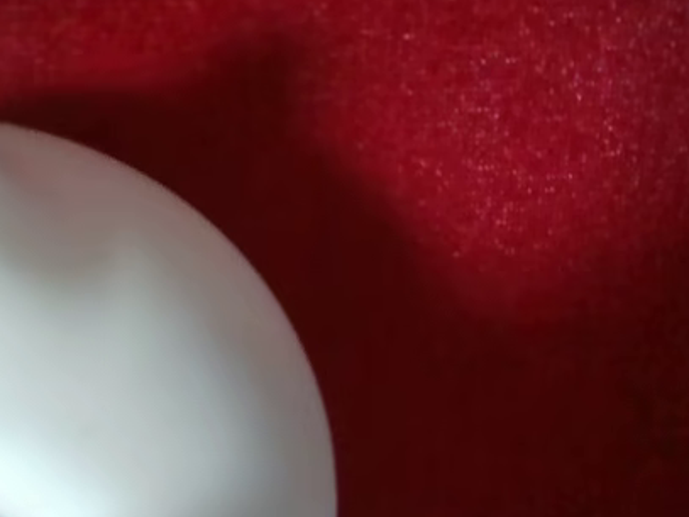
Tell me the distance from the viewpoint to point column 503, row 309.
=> Around 0.154 meters.
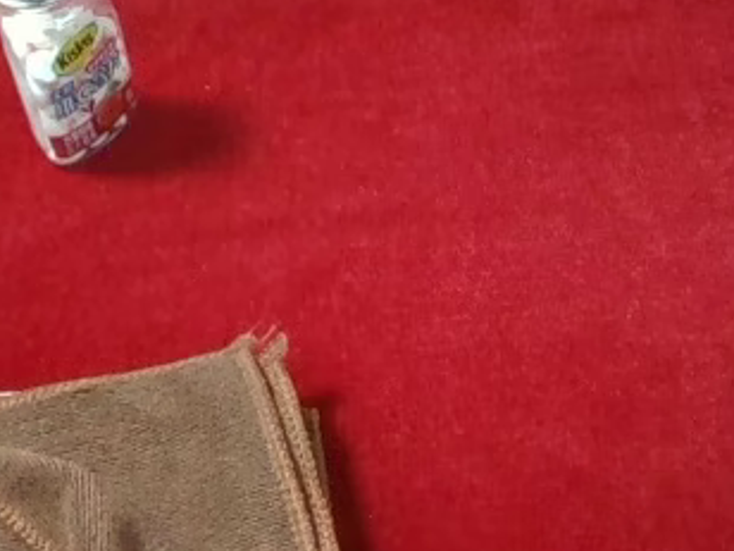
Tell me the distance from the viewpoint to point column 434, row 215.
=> Around 0.490 meters.
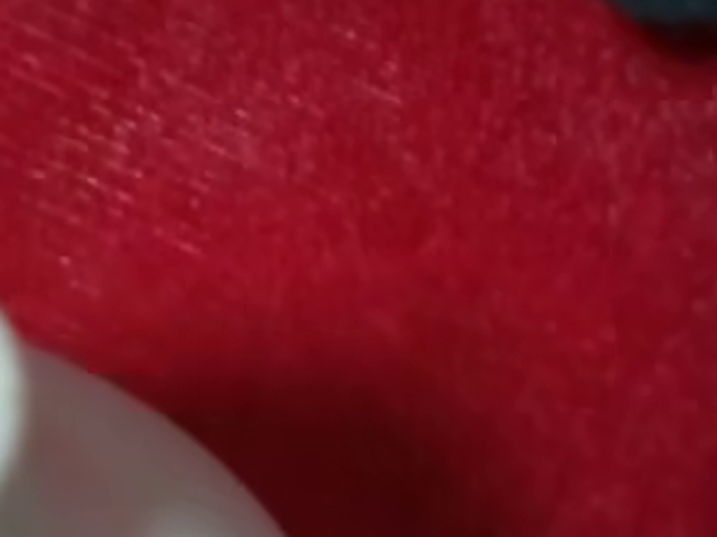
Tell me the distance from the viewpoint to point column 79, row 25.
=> Around 0.151 meters.
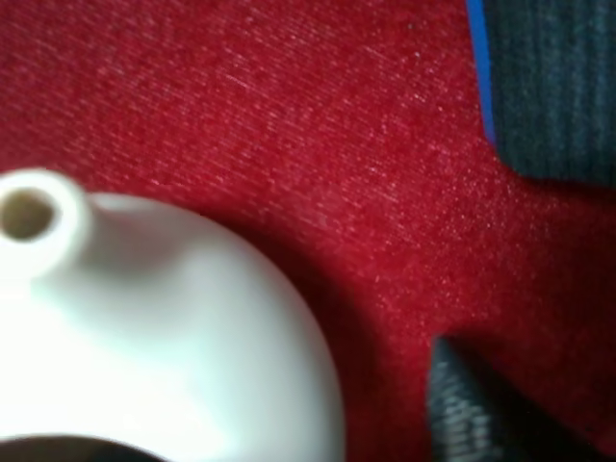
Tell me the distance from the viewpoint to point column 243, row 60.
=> Around 0.117 meters.
